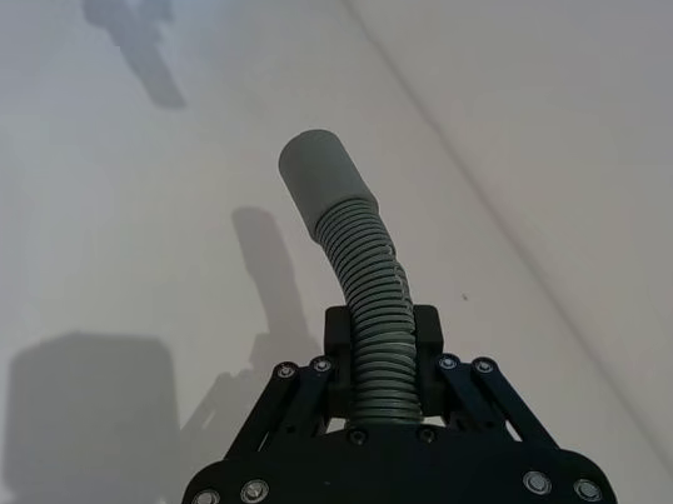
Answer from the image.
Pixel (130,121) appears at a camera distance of 27cm.
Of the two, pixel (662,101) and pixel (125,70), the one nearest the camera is pixel (125,70).
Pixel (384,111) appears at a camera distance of 46cm.
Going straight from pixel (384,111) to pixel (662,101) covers 25cm.
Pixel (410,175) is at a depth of 42cm.
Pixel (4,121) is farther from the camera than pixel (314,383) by 9cm.
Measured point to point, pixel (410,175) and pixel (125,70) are 23cm apart.
